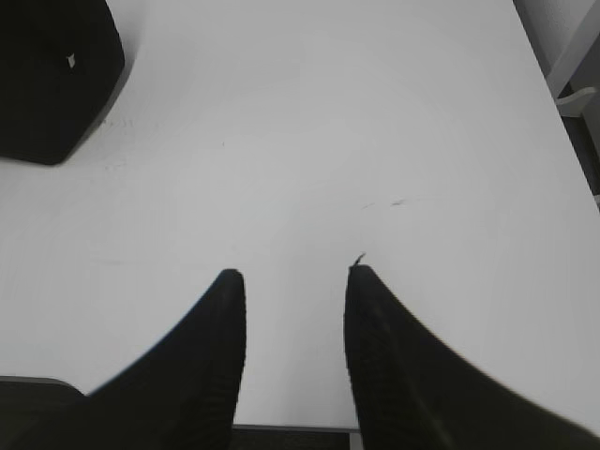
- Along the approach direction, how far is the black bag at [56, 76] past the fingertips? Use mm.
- That'd be 264 millimeters.
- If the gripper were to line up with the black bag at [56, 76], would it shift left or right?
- Looks like left.
